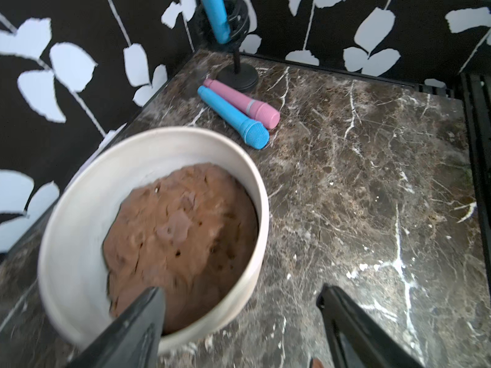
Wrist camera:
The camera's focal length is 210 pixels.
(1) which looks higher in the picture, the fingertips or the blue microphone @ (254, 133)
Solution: The blue microphone @ (254, 133).
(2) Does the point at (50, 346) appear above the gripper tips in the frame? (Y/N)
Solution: N.
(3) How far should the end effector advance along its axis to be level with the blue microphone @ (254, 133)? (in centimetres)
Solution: 34.3
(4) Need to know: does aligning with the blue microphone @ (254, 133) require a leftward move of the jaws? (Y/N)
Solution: N.
